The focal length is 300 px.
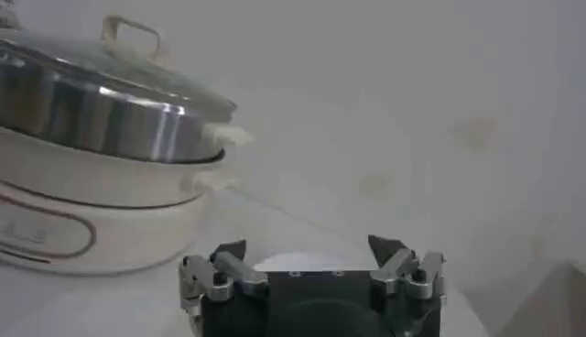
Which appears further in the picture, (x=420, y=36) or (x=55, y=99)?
(x=420, y=36)

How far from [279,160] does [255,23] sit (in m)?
0.307

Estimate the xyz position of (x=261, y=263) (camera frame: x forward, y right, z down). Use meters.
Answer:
(0.435, -0.049, 0.132)

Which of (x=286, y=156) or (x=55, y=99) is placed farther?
(x=286, y=156)

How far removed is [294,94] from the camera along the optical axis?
0.660m

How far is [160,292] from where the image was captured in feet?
1.145

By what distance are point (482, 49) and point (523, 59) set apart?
74 mm

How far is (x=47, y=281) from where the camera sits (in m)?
0.311

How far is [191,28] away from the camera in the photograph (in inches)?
27.03

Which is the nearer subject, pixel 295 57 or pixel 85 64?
pixel 85 64

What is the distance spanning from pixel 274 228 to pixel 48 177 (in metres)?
0.397

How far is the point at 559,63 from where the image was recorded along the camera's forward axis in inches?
21.58

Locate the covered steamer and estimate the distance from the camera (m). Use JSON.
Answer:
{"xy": [111, 119], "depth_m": 0.278}

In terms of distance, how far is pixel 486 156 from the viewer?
1.977 ft

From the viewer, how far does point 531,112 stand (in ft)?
1.875

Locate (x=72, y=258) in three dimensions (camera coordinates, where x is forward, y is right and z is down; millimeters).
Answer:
(314, -237, 91)

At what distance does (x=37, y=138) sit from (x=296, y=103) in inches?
18.79

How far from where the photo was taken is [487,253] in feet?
2.099
